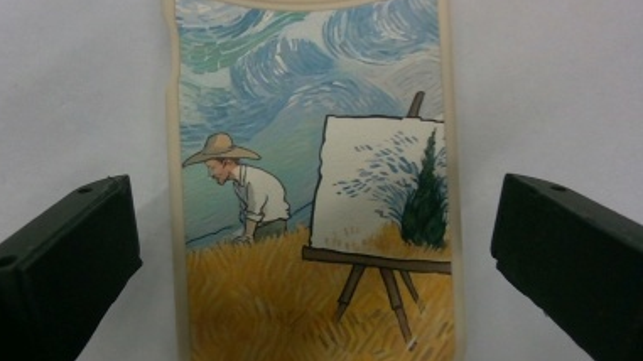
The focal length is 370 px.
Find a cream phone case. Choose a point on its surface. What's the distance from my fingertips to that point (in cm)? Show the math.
Where the fingertips would meet: pixel (316, 184), depth ≈ 11.4 cm
Cream phone case: pixel (313, 139), depth ≈ 10.0 cm
Forward = object depth - fingertip depth = 10.0 - 11.4 = -1.4 cm
Right of the fingertips ≈ -0.2 cm
Down from the fingertips ≈ -1.3 cm
Total distance = √(forward² + right² + down²) = √((-1.4)² + (-0.2)² + (-1.3)²) = 1.9 cm
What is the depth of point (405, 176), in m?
0.101
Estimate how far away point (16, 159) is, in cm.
10.8
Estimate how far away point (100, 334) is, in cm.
10.7
